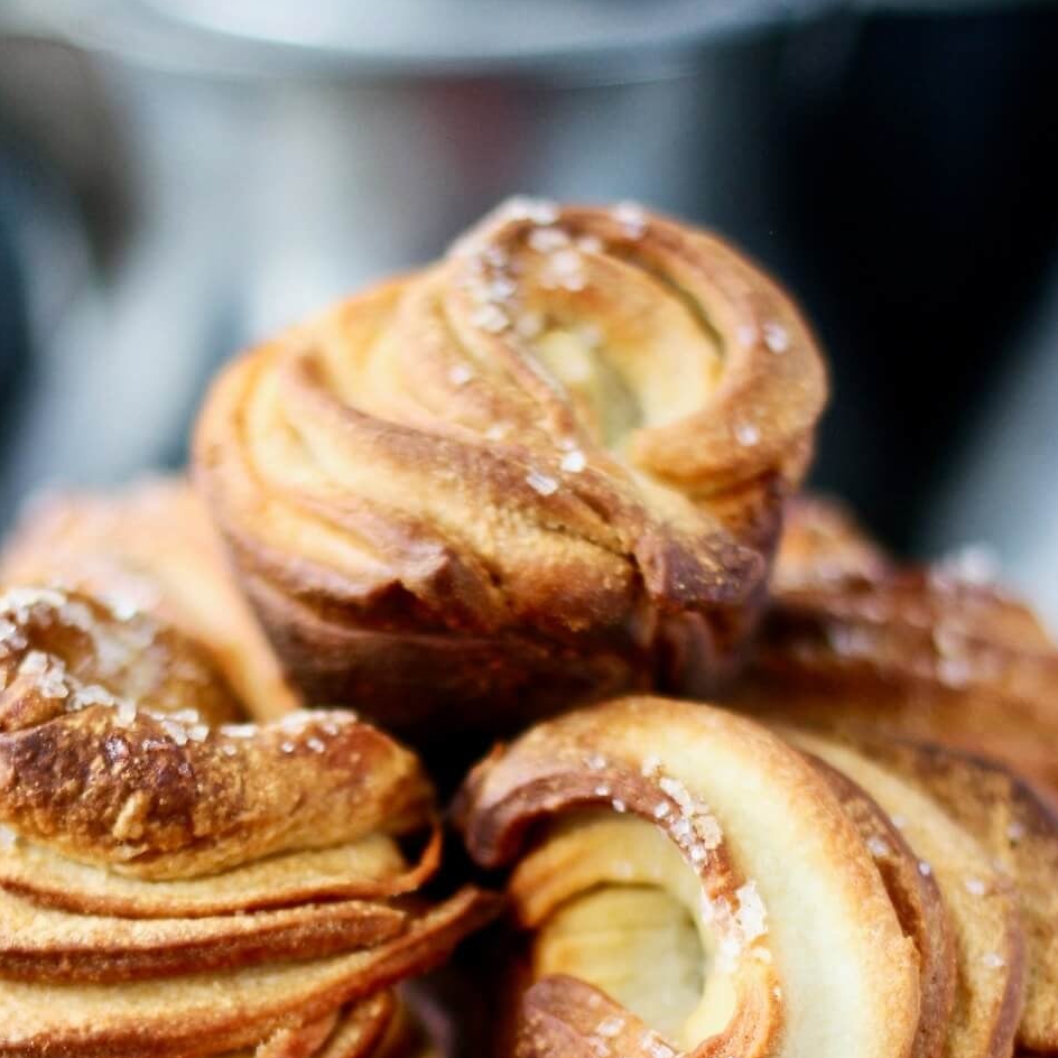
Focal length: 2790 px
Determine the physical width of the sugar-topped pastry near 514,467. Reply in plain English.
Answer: 3.4 inches wide.
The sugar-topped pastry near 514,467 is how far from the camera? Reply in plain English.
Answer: The depth is 14.9 inches.
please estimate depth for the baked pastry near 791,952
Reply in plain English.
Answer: It's roughly 14.3 inches from the lens.
